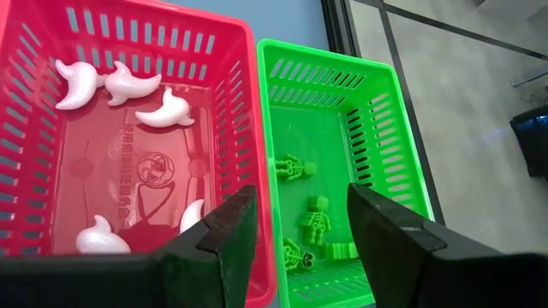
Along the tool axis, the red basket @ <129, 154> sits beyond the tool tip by 5.9 cm.
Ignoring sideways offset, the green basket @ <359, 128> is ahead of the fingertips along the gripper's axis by 12.3 cm.
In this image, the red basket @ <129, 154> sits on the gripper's left.
